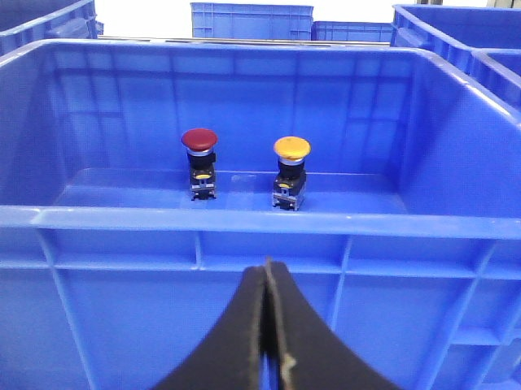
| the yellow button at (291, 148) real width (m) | 0.038 |
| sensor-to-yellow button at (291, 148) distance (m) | 0.420 |
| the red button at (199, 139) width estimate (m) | 0.039 |
